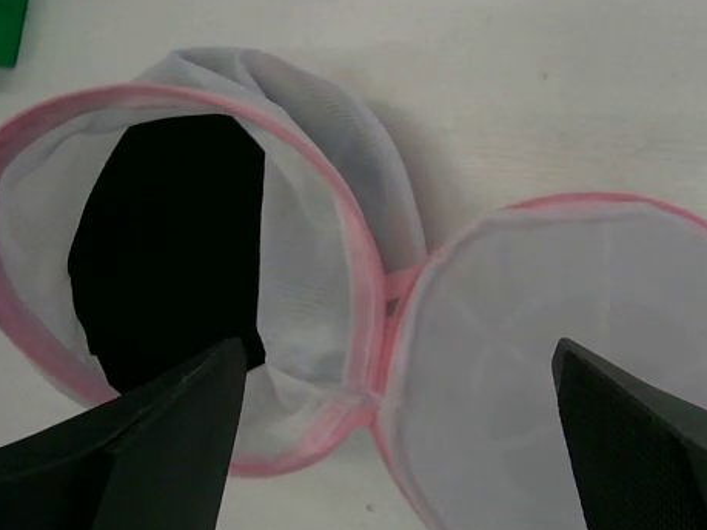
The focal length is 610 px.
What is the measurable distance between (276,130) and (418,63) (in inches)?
4.06

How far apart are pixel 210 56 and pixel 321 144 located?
0.060 m

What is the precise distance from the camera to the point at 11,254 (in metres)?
0.268

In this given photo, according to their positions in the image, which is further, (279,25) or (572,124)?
(279,25)

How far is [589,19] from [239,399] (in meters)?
0.214

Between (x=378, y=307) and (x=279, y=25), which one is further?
(x=279, y=25)

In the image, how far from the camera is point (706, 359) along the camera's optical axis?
0.219m

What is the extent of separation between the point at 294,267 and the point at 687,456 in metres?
0.181

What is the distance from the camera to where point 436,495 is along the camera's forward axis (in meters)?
0.253

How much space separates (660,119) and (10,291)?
28.0 centimetres

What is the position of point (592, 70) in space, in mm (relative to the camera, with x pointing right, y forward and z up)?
(101, 248, 83)

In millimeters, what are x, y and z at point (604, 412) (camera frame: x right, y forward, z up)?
(46, 107, -27)

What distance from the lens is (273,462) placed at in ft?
0.787

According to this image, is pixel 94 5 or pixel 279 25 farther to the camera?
pixel 94 5

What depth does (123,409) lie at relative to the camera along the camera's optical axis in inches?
3.99

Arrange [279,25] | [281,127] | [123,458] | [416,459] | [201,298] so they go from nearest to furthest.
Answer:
[123,458]
[281,127]
[416,459]
[201,298]
[279,25]

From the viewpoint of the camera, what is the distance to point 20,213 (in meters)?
0.266

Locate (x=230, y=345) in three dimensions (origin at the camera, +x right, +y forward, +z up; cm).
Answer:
(-2.8, 14.2, -1.9)

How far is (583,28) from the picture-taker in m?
0.251

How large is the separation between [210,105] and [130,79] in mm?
231

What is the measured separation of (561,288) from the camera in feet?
0.826

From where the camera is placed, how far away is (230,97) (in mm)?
239

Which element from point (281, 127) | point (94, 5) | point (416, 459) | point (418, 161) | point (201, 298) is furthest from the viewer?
point (94, 5)
